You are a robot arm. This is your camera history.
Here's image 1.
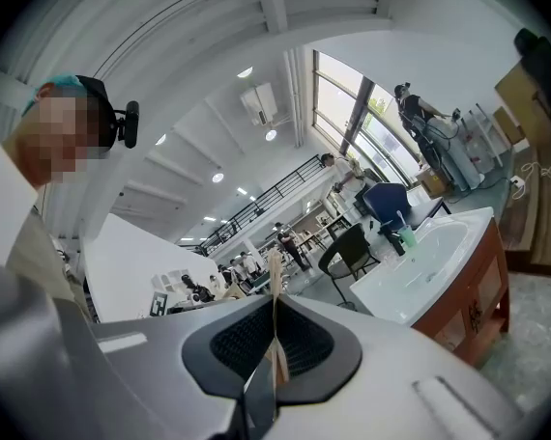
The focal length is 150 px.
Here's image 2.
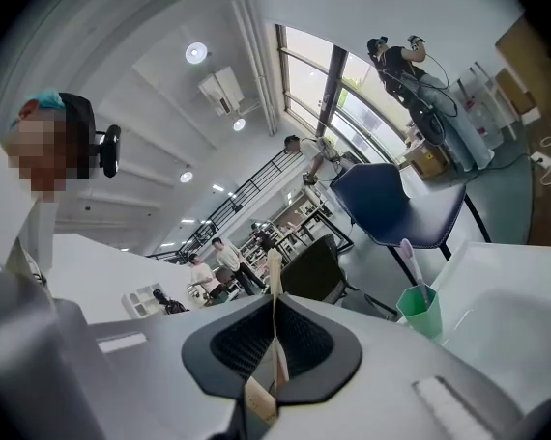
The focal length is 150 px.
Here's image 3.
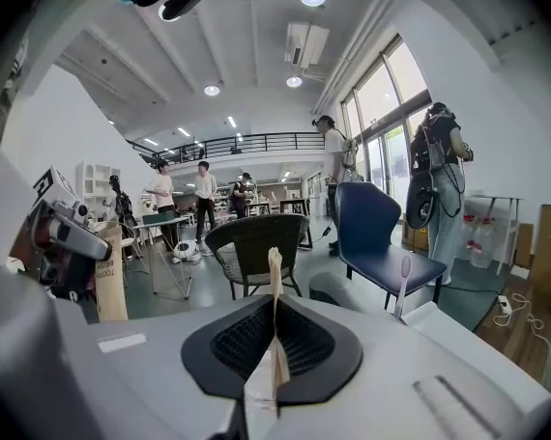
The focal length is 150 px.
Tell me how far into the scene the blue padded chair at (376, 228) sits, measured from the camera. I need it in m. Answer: 0.71 metres
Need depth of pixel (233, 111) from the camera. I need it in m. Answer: 5.03 metres
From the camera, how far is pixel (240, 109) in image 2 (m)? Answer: 4.51 metres
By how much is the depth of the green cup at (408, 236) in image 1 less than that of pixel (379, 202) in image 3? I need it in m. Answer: 0.19 metres
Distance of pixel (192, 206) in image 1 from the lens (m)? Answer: 7.00 metres
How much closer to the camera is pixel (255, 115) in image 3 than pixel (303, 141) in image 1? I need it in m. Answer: 1.25 metres
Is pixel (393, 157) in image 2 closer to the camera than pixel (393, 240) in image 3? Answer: No
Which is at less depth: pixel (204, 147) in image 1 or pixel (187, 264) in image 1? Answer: Pixel (187, 264) in image 1
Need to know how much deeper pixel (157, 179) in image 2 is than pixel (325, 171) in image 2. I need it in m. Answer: 3.17 metres
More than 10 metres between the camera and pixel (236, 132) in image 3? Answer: No
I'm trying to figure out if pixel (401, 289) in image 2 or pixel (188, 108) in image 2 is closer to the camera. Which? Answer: Pixel (401, 289) in image 2
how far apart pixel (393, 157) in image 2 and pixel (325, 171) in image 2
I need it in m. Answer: 2.53 metres
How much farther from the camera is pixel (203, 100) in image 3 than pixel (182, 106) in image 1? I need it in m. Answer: 2.07 metres
